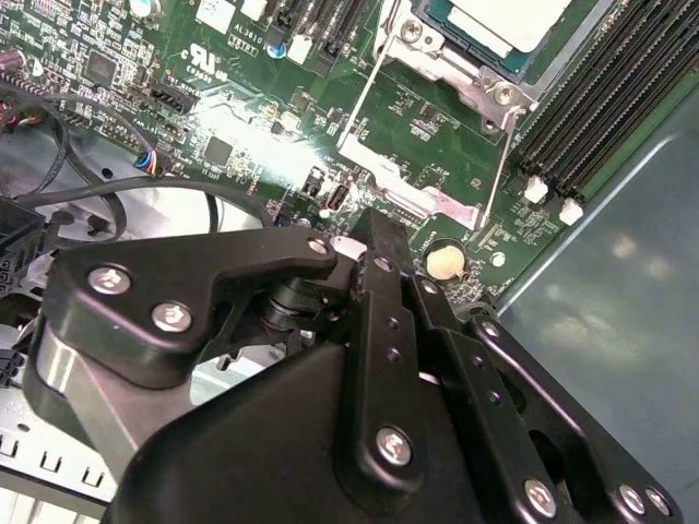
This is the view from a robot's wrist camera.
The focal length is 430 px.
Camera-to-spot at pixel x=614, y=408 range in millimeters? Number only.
237

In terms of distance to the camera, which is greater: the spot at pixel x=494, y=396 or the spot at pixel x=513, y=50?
spot at pixel x=513, y=50

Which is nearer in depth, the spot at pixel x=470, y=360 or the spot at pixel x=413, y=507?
spot at pixel x=413, y=507

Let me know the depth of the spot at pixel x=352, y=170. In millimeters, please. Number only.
204

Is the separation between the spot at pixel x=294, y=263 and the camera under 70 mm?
nope

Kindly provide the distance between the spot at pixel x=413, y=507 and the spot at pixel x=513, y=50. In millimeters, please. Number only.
170

